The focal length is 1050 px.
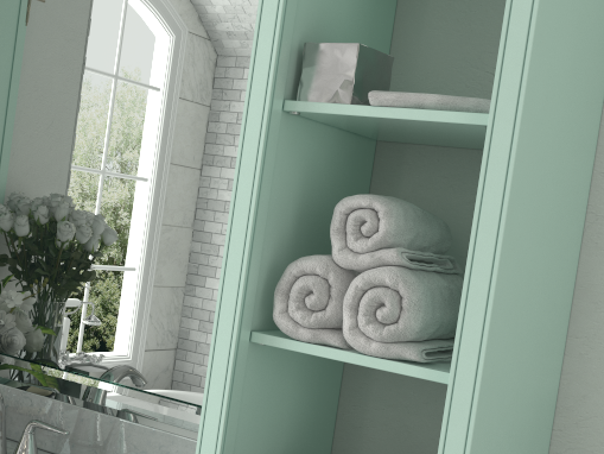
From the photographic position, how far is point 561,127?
180 cm

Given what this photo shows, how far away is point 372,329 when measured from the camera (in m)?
1.74

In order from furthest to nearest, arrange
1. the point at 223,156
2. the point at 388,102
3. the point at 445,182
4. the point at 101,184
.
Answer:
the point at 101,184 → the point at 223,156 → the point at 445,182 → the point at 388,102

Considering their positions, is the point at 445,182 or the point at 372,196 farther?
the point at 445,182

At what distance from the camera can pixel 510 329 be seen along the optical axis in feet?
5.60

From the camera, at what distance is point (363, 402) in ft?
7.20

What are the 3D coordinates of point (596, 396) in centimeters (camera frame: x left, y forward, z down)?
(-54, 197, 31)

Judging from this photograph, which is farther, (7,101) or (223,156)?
(7,101)

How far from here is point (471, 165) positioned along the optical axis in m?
2.12

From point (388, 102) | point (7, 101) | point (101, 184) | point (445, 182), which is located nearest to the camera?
point (388, 102)

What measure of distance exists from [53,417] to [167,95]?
0.85 meters

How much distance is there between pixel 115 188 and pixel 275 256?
76cm

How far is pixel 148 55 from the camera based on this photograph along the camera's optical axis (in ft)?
8.29

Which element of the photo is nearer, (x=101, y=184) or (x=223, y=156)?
(x=223, y=156)

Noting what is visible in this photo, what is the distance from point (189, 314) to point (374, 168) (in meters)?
0.56

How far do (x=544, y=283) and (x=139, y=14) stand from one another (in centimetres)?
124

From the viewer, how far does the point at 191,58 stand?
246 centimetres

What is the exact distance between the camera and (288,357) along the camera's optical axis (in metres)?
2.01

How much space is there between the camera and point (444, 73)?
2.16 metres

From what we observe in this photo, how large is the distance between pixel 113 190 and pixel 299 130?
771mm

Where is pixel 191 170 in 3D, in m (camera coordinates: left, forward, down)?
(0.26, 2.44, -0.13)

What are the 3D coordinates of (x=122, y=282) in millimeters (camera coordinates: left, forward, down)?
(434, 2520, 133)

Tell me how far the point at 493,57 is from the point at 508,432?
76cm
